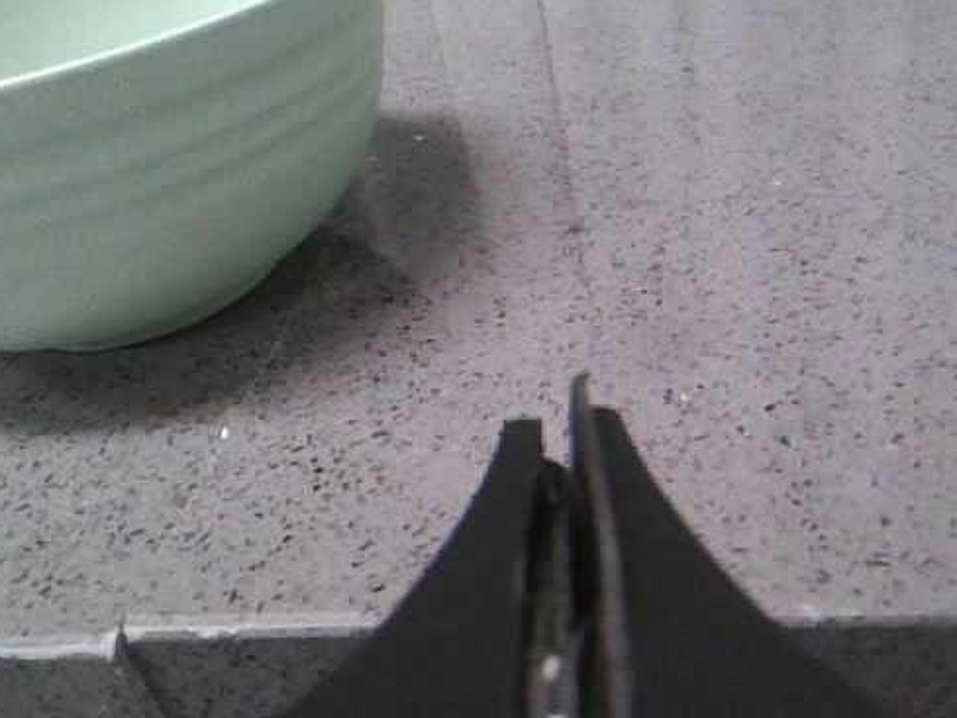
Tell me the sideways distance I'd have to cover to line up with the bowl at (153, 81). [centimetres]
Left by 8.9 centimetres
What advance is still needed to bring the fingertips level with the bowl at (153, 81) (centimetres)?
About 10.8 centimetres
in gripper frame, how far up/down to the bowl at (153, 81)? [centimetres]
Up by 2.6 centimetres
